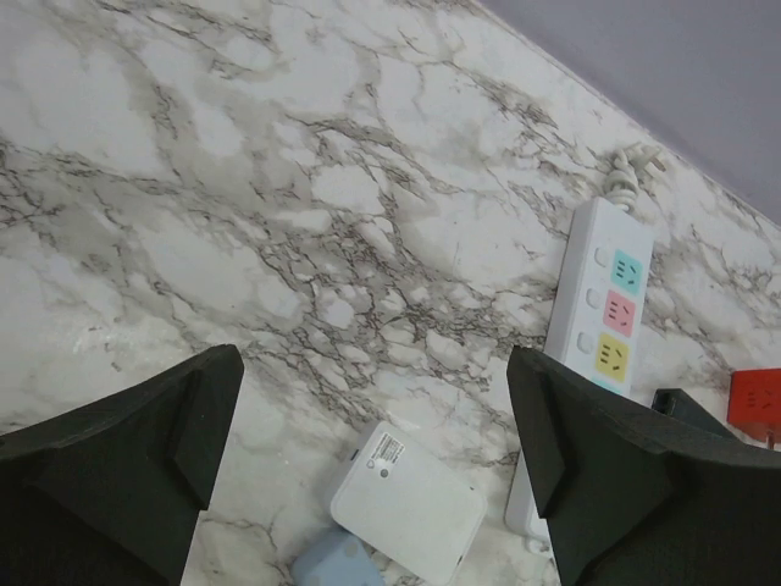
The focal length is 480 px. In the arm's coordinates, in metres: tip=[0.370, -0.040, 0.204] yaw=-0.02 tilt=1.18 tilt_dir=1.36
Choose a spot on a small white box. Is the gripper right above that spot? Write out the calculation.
Small white box: pixel (392, 493)
Going straight down, the gripper lands at: (266, 396)
Gap right in the image ≈ 0.082 m
Gap up in the image ≈ -0.061 m
Image right, in the arm's axes = (cos(yaw), sin(yaw)) = (cos(-0.02), sin(-0.02)) = (1.000, -0.020)
Image up, in the arm's axes = (-sin(yaw), cos(yaw)) = (0.020, 1.000)
Move = gap right × image right + gap up × image up = 0.082 × (1.000, -0.020) + (-0.061) × (0.020, 1.000) = (0.081, -0.063) m
Goal = tip + move = (0.370, -0.040) + (0.081, -0.063) = (0.451, -0.103) m
Length of the move = √(0.081² + (-0.063)²) = 0.103 m
Lined up (within 0.02 m)? 0.103 ≥ 0.02, so no
